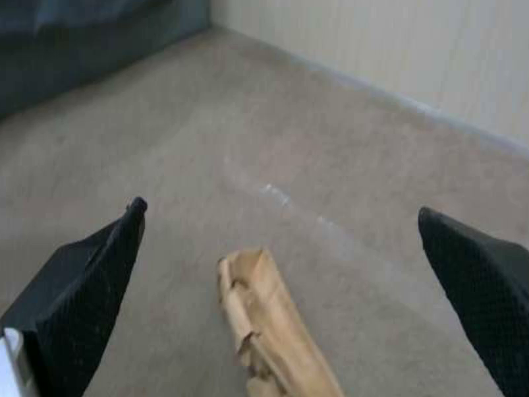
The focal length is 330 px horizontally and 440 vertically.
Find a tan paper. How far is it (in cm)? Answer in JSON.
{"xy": [295, 390], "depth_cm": 25.7}
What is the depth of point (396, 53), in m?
0.702
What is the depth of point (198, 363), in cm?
32.3
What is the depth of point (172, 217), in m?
0.445
